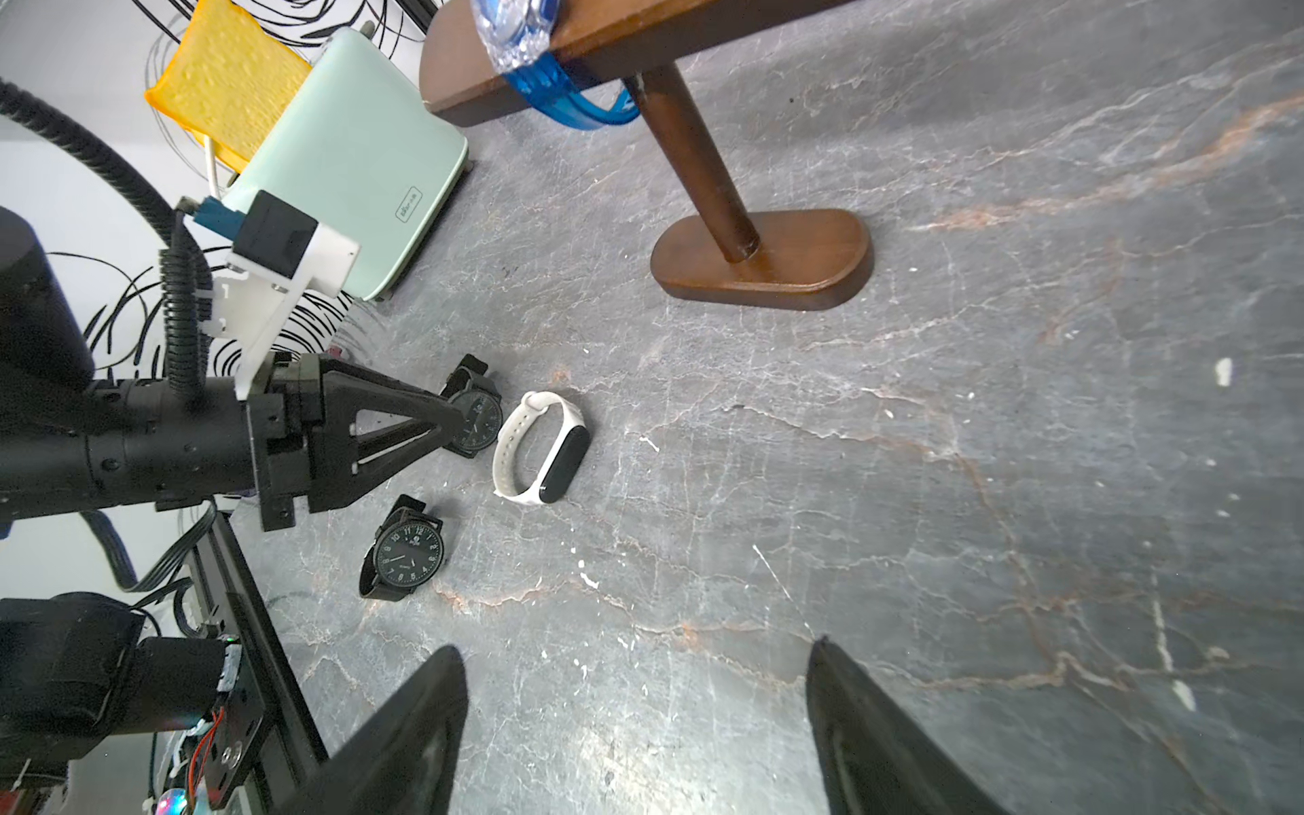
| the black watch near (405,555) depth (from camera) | 11.4 in. |
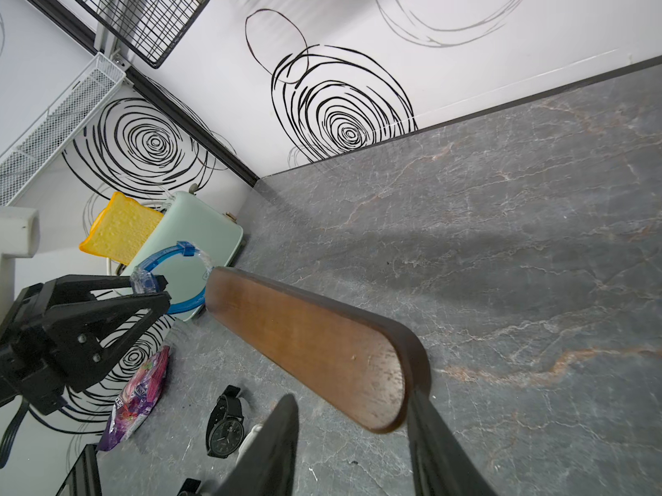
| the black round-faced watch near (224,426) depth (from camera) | 13.8 in. |
